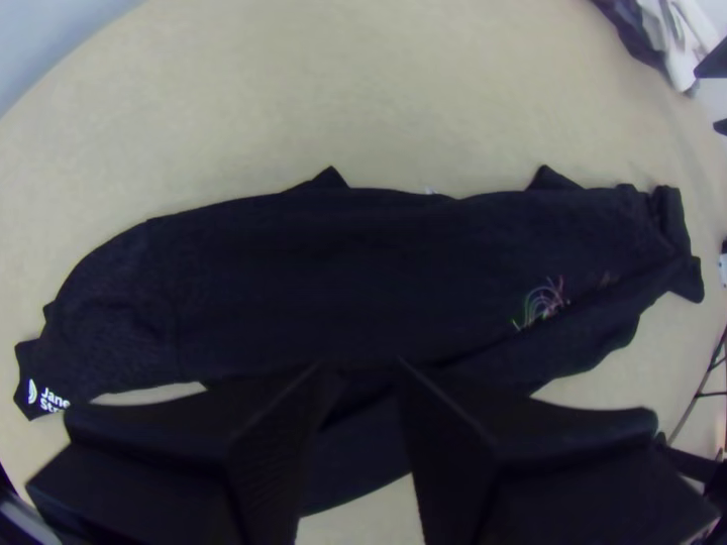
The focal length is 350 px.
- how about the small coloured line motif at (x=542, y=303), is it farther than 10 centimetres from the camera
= Yes.
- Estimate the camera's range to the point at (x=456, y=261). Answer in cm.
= 20.9
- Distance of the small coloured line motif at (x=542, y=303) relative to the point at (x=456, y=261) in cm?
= 7.7
